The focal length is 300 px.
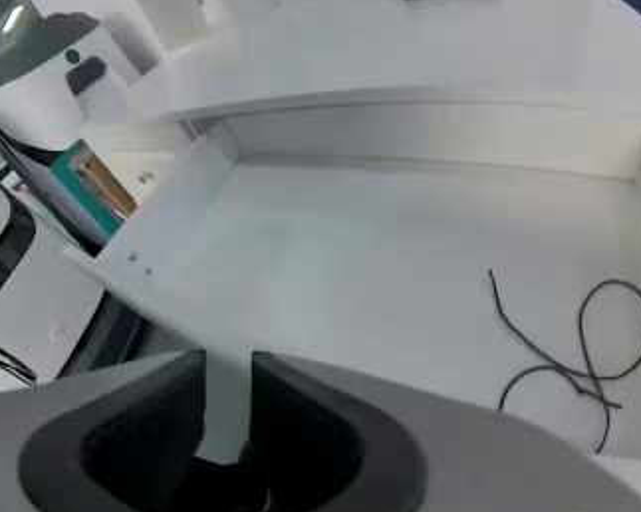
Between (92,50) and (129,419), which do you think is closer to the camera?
(129,419)

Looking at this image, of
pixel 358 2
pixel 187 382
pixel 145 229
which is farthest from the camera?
pixel 358 2

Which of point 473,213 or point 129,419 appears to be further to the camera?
point 473,213

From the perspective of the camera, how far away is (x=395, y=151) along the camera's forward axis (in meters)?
0.36

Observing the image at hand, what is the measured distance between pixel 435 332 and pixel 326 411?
0.20m

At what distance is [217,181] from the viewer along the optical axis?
1.386ft

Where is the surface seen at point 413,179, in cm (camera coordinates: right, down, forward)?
(11.0, -8.5, 34.8)

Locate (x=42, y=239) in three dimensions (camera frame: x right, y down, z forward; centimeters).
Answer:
(-85.1, -2.4, 67.8)

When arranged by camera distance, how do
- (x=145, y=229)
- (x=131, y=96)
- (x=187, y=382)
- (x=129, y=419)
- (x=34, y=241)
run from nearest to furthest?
1. (x=129, y=419)
2. (x=187, y=382)
3. (x=145, y=229)
4. (x=131, y=96)
5. (x=34, y=241)

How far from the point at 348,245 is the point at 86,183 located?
2.597 feet

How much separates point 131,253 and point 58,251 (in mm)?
735

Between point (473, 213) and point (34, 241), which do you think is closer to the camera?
point (473, 213)

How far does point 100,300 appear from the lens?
0.90 metres

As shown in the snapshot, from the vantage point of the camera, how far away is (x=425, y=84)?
0.24 meters

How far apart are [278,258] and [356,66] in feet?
0.74

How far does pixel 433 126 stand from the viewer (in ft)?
1.04

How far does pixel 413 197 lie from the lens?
1.092 ft

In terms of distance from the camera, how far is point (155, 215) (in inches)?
13.35

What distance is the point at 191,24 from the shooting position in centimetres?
69.5

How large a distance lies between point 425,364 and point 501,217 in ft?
0.52

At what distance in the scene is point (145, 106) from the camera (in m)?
0.43

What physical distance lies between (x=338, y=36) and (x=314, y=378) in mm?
434

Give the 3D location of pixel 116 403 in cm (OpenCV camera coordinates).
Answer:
(-4.5, 3.7, 5.8)
